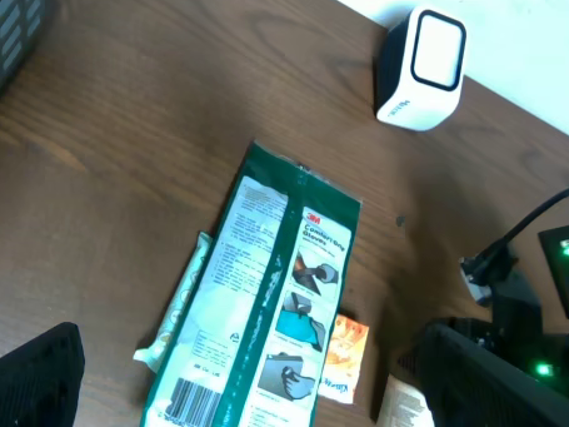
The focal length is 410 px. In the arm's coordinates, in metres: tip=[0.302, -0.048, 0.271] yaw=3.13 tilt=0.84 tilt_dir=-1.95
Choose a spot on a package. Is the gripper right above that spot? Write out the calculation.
Package: at (238, 377)
Going straight down, the gripper lands at: (122, 333)
Offset right in the picture: about 0.088 m
Offset up in the picture: about -0.032 m
Picture right, in the arm's axes = (cos(yaw), sin(yaw)) = (cos(3.13), sin(3.13)) = (-1.000, 0.012)
Picture up, in the arm's axes = (-sin(yaw), cos(yaw)) = (-0.012, -1.000)
Move = offset right * picture right + offset up * picture up = 0.088 * (-1.000, 0.012) + (-0.032) * (-0.012, -1.000) = (-0.088, 0.033) m
Target = tip + move = (0.302, -0.048) + (-0.088, 0.033) = (0.214, -0.015) m
Length of the move = sqrt((-0.088)^2 + 0.033^2) = 0.094 m
Lined up (within 0.02 m)? 0.094 >= 0.02, so no
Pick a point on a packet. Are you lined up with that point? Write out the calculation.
Packet: at (149, 356)
Going straight down, the gripper lands at: (122, 333)
Offset right in the picture: about 0.023 m
Offset up in the picture: about -0.018 m
Picture right, in the arm's axes = (cos(yaw), sin(yaw)) = (cos(3.13), sin(3.13)) = (-1.000, 0.012)
Picture up, in the arm's axes = (-sin(yaw), cos(yaw)) = (-0.012, -1.000)
Move = offset right * picture right + offset up * picture up = 0.023 * (-1.000, 0.012) + (-0.018) * (-0.012, -1.000) = (-0.023, 0.018) m
Target = tip + move = (0.302, -0.048) + (-0.023, 0.018) = (0.279, -0.030) m
Length of the move = sqrt((-0.023)^2 + 0.018^2) = 0.029 m
Lined up (within 0.02 m)? 0.029 >= 0.02, so no
